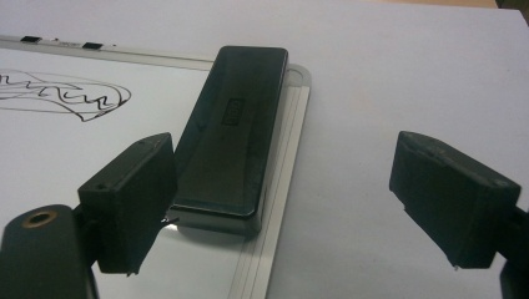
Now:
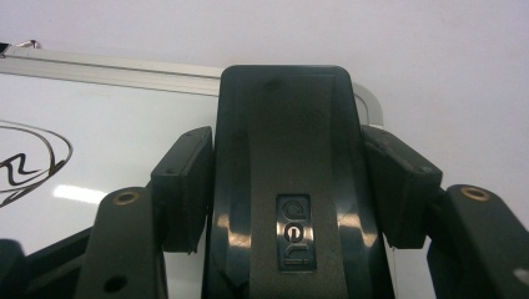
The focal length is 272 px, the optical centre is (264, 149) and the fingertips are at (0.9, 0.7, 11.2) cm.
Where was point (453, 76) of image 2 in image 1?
[375, 67]
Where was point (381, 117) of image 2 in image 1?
[310, 83]
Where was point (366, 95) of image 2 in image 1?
[302, 70]
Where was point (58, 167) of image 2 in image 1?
[122, 103]
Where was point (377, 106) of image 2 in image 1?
[309, 77]
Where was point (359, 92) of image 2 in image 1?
[298, 68]
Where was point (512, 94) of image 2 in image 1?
[413, 78]
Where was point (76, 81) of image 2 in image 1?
[138, 63]
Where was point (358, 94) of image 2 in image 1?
[297, 69]
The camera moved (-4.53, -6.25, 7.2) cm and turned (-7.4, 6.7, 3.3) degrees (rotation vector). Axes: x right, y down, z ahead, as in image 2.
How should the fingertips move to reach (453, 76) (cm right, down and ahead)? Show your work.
Same point in image 1: (375, 67)
Lens distortion: small
Without the rotation = (375, 67) rotated by (7.4, -6.7, -3.3) degrees = (338, 26)
Shift in x = 338 − 453 = -115 px
Pixels from centre = 338 − 264 = 74 px
Depth = (focal length × move right − pixels from centre × move ahead) ÷ shift = (272 × (-4.53) − 74 × 7.2) ÷ (-115) = (-1232.16 − 532.8) ÷ (-115) = -1764.96 ÷ (-115) = 15.3 cm
Right of the camera ≈ 10.8 cm
Down from the camera ≈ -4.1 cm
From the fingertips = (right, down, depth) − fingertips = (10.8, -4.1, 15.3) − (0.9, 0.7, 11.2) = (9.9, -4.8, 4.1) cm
Between the fingers? no
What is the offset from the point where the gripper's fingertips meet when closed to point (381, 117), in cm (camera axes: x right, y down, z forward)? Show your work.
Same point in image 1: (310, 83)
Lens distortion: small
Without the rotation = (310, 83) rotated by (7.4, -6.7, -3.3) degrees = (274, 44)
Shift in x = 274 − 381 = -107 px
Pixels from centre = 274 − 264 = 10 px
Depth = (focal length × move right − pixels from centre × move ahead) ÷ shift = (272 × (-4.53) − 10 × 7.2) ÷ (-107) = (-1232.16 − 72) ÷ (-107) = -1304.16 ÷ (-107) = 12.2 cm
Right of the camera = (x − centre x) × depth ÷ focal length = (381 − 264) × 12.2 ÷ 272 = 5.2 cm
Down from the camera = (y − centre y) × depth ÷ focal length = (117 − 149) × 12.2 ÷ 272 = -1.4 cm
From the fingertips = (right, down, depth) − fingertips = (5.2, -1.4, 12.2) − (0.9, 0.7, 11.2) = (4.3, -2.1, 1.0) cm
Between the fingers? maybe
